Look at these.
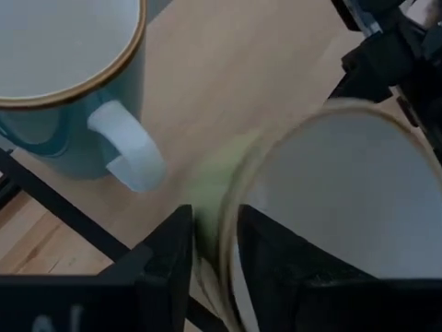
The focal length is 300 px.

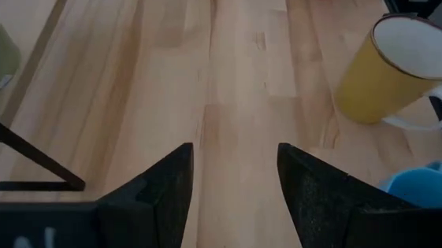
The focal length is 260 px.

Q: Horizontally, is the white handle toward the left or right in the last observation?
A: right
